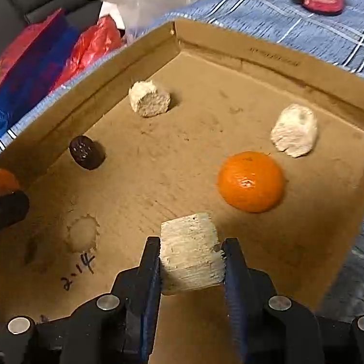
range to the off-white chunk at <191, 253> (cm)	10.3
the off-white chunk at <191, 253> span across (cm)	2.3
